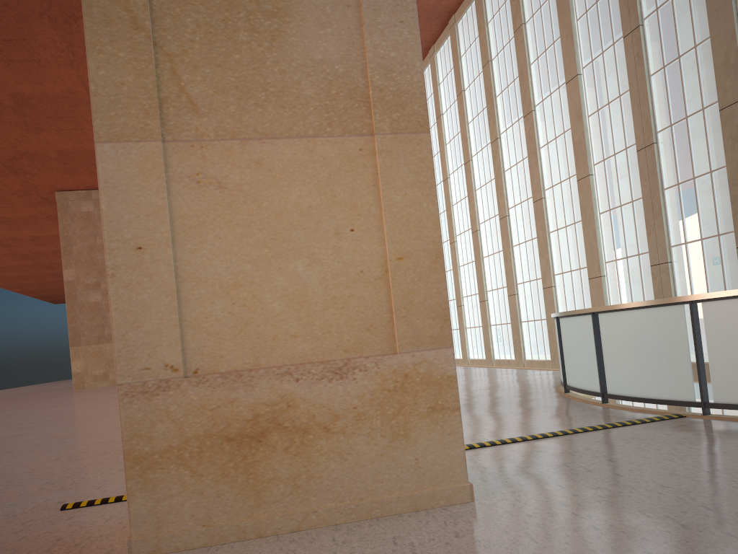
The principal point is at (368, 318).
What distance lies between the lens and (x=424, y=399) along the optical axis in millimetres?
5958

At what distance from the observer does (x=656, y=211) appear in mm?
18745

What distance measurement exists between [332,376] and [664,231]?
51.8 ft

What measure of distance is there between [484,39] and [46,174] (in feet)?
124

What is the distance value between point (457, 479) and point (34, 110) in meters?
40.7

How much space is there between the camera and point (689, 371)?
941 cm

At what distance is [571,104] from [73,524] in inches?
835

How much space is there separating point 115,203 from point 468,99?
28.7 m

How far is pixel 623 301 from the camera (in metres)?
20.9

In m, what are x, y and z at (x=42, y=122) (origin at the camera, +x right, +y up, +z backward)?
(-20.58, 12.32, -40.16)

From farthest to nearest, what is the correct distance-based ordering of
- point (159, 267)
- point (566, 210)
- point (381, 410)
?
point (566, 210)
point (381, 410)
point (159, 267)

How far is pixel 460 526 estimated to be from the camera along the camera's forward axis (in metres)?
5.25

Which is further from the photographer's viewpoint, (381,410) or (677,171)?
(677,171)

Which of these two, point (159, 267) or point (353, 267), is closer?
point (159, 267)

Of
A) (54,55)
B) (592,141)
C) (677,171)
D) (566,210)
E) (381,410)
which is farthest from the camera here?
(54,55)

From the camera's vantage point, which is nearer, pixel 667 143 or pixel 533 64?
pixel 667 143

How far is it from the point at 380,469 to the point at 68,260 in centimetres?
5671

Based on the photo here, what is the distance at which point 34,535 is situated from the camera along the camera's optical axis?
642 centimetres

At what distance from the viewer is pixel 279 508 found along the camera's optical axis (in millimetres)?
5610

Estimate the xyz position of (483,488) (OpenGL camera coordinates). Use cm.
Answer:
(115, -171, -642)

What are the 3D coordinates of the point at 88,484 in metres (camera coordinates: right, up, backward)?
(-3.95, -2.33, -8.98)

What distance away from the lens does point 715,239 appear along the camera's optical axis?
1683 cm

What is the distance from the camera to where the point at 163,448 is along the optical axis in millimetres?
5426
